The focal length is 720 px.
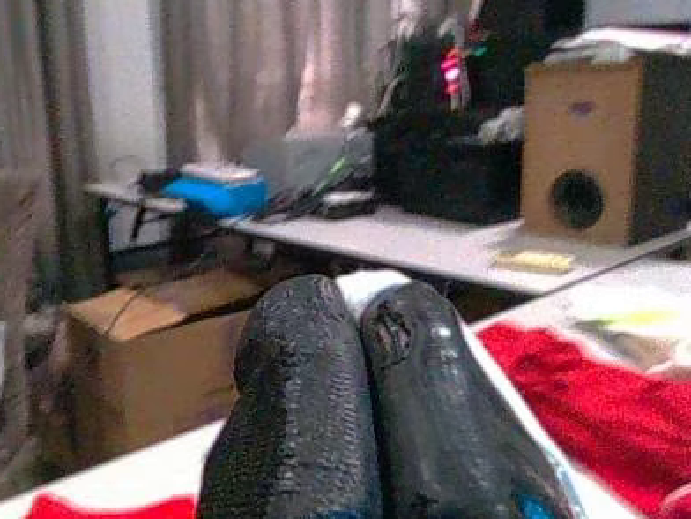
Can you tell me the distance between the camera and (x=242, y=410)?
73 mm

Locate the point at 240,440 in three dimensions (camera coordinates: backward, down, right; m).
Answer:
(-0.068, 0.017, -0.010)

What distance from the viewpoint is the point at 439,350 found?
0.257ft

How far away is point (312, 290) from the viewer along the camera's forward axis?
0.093 metres

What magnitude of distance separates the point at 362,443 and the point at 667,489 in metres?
0.563

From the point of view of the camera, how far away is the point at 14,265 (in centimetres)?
116.9

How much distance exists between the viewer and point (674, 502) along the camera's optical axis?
0.519 metres

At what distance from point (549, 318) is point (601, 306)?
0.065 meters

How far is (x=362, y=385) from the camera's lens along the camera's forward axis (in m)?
0.075

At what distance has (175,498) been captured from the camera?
1.750 feet

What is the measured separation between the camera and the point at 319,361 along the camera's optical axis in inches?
2.98

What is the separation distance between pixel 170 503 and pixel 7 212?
812mm

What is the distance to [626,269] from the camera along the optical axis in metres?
1.193

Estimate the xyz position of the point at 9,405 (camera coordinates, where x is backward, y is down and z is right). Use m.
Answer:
(-1.178, 0.246, -0.564)

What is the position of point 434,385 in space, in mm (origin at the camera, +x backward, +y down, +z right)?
(-72, 13, 9)
